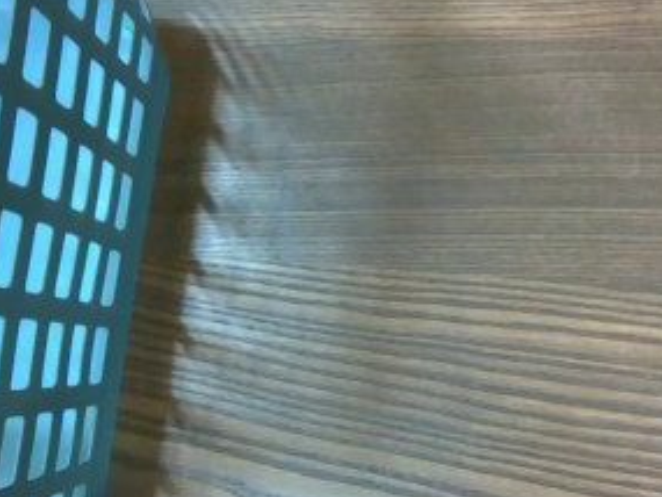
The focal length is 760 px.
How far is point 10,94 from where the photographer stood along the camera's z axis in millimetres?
256

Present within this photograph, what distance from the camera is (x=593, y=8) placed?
1.226 ft

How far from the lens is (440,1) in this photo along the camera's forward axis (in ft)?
1.291

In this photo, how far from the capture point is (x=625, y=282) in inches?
13.69

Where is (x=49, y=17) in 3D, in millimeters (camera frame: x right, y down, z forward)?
(-103, -85, 279)

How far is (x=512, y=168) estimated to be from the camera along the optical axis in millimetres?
370

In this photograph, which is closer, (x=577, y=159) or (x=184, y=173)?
(x=577, y=159)

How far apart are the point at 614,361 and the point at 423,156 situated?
0.133 m

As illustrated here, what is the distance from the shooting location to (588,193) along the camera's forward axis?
0.359m

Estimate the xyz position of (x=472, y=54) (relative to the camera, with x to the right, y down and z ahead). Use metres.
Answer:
(0.071, -0.097, 0.384)

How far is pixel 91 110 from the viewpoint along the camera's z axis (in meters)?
0.319

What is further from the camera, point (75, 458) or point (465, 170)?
point (465, 170)

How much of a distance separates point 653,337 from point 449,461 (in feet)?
0.358

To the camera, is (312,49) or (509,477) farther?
(312,49)

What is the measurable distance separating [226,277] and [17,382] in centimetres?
13.9

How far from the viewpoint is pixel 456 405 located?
357 millimetres

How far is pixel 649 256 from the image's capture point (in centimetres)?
34.7

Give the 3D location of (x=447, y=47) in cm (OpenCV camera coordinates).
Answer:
(5.9, -10.1, 38.8)

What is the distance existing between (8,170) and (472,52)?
0.764ft

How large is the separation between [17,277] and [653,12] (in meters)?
0.310

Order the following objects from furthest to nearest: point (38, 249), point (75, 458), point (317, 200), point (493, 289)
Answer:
point (317, 200) > point (493, 289) > point (75, 458) > point (38, 249)

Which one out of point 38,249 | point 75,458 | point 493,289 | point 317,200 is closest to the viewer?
point 38,249

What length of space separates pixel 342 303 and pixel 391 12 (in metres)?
0.154
